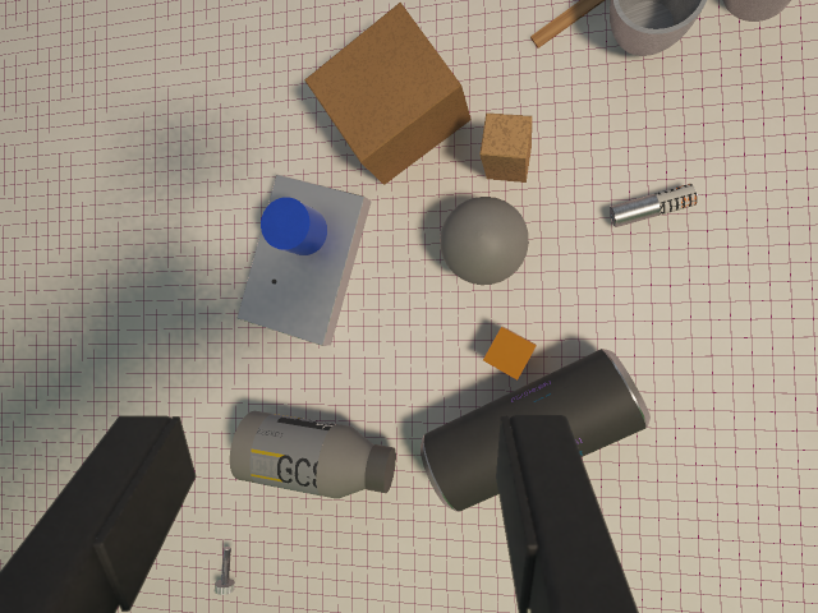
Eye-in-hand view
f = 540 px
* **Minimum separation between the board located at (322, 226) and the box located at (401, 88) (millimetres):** 15
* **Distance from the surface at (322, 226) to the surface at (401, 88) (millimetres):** 105
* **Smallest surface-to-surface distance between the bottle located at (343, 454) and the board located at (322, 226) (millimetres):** 52
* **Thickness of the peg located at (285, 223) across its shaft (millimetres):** 35
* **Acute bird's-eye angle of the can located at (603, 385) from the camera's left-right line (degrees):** 27
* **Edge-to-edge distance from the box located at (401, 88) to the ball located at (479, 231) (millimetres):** 52
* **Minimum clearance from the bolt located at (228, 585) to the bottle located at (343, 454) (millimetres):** 63
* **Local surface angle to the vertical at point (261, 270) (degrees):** 90
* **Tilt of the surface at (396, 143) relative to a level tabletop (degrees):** 89
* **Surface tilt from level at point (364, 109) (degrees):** 0
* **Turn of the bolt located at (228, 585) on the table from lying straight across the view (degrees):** 86
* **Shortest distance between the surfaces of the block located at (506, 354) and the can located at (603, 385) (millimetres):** 5
